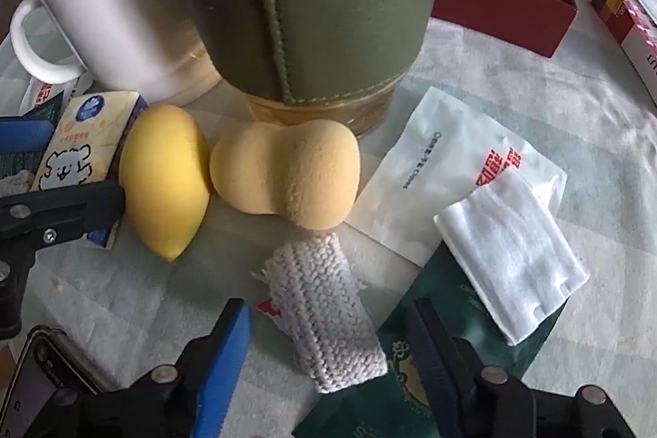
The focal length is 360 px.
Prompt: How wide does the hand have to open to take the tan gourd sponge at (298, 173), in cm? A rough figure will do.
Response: 3 cm

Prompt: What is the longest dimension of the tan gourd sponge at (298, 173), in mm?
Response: 53 mm

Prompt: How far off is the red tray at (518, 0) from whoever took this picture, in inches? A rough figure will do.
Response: 6 in

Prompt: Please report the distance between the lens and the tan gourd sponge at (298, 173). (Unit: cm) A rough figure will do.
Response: 11 cm

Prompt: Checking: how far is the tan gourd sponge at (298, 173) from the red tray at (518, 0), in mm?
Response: 157 mm

